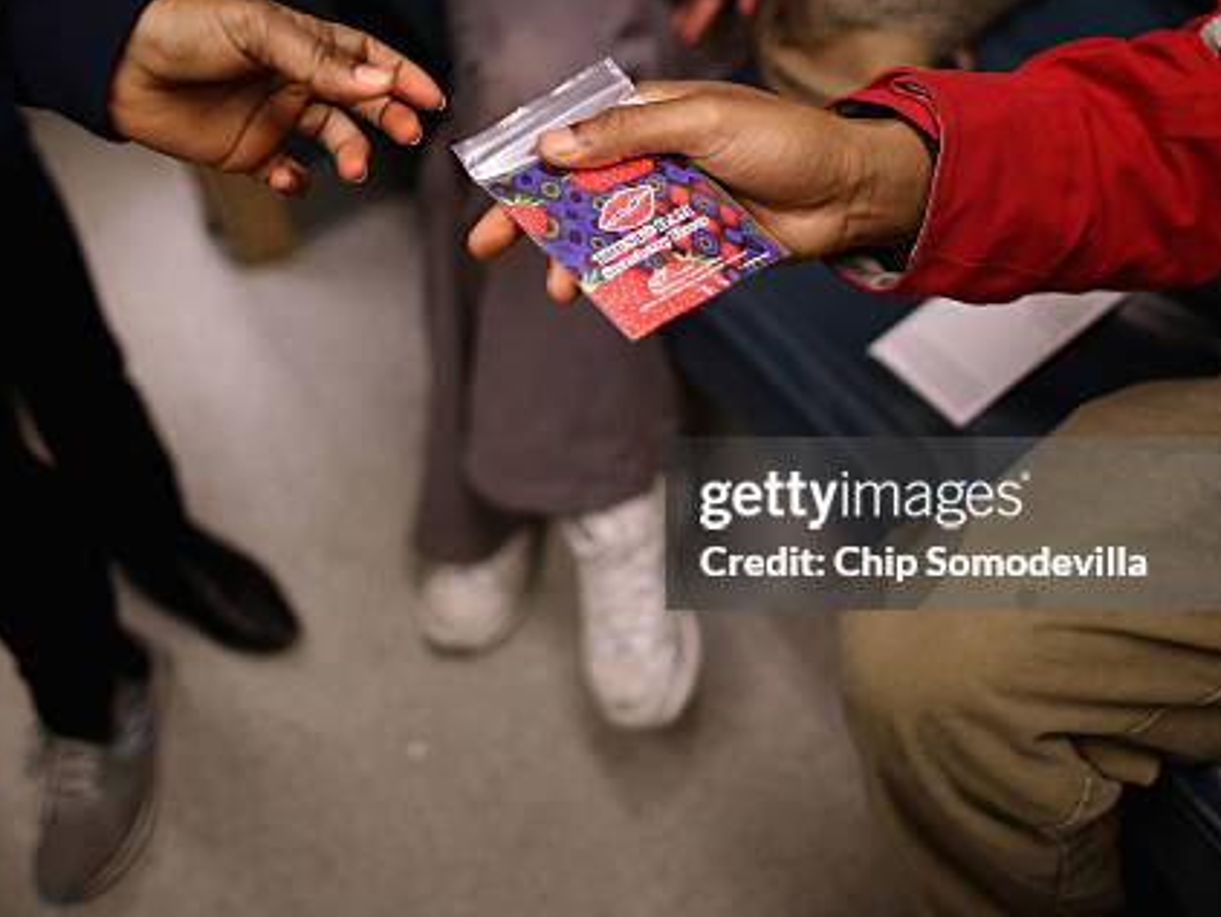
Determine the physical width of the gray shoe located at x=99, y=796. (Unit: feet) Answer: That'd be about 0.3 feet.
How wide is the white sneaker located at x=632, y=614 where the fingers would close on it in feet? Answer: It's about 0.3 feet across.
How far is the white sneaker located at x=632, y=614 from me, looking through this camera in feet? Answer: Somewhere near 4.1 feet.
